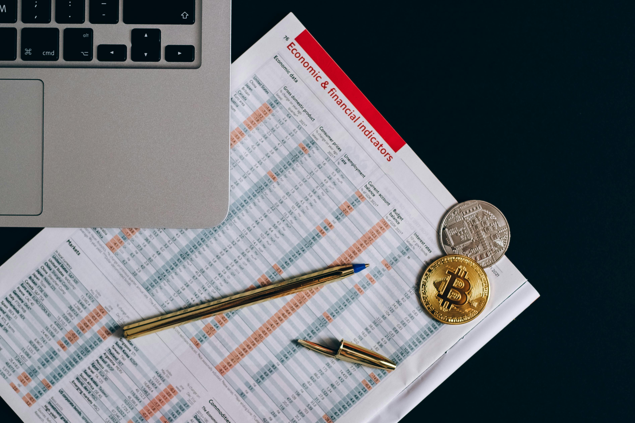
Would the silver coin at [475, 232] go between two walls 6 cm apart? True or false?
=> True.
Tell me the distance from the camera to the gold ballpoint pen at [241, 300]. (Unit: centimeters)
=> Looks like 29.8 cm.
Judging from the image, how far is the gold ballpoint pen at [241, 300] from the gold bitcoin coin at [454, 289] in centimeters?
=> Looks like 12.0 cm.
